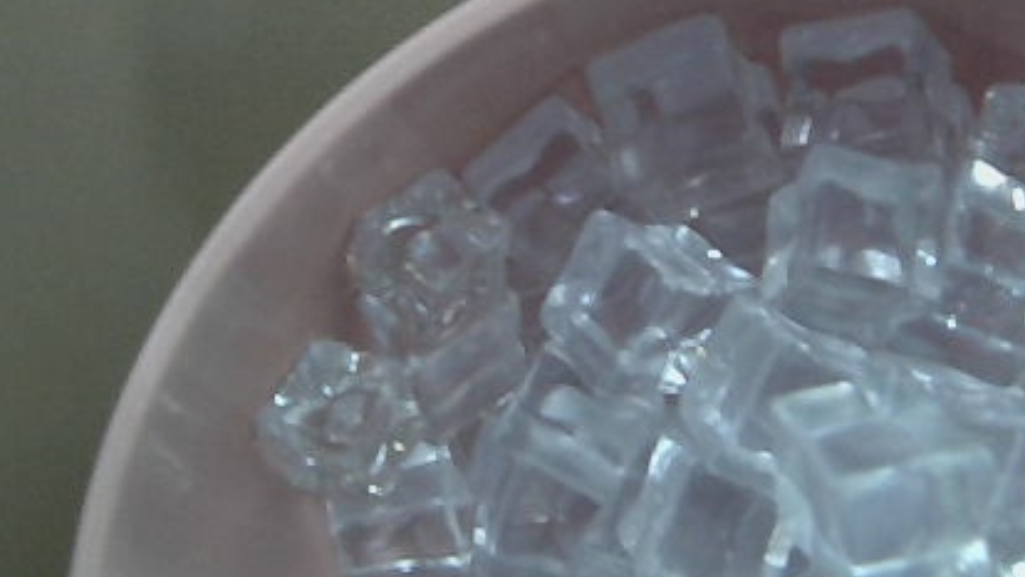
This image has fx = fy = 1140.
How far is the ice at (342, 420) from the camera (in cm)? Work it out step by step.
Real size ≈ 2.4 cm
Opposite edges: (295, 484), (385, 363)
Size in the image = √((385 - 295)² + (484 - 363)²) = 151 px
Depth = focal length × real size / size in the image = 1140 × 2.4 / 151 = 18.1 cm
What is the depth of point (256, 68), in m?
0.228
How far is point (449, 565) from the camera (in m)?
0.186
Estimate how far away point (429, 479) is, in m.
0.185
